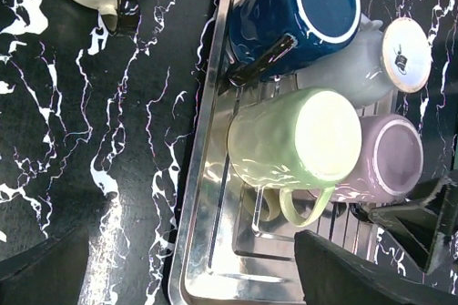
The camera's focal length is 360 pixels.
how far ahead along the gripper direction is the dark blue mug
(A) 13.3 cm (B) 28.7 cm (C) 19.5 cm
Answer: (C) 19.5 cm
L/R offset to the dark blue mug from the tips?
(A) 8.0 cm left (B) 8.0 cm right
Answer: (B) 8.0 cm right
